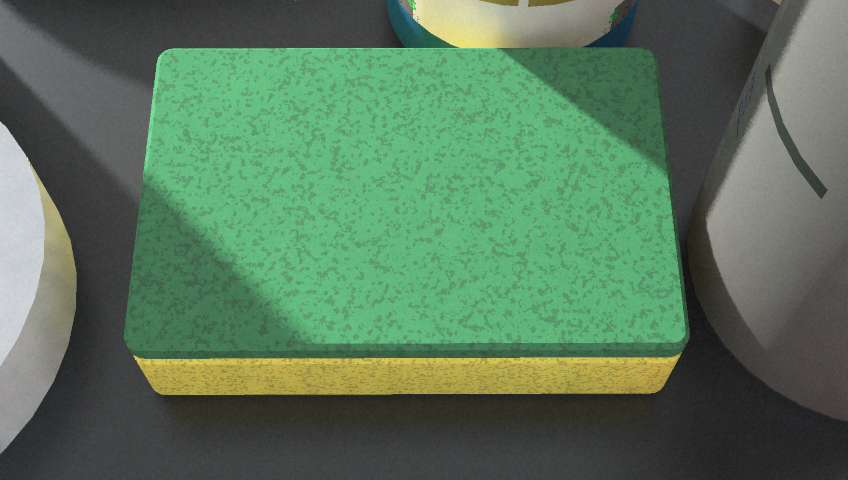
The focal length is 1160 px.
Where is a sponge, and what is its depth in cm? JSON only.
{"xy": [407, 223], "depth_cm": 22.8}
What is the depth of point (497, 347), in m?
0.22
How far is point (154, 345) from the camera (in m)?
0.22
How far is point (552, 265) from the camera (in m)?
0.22
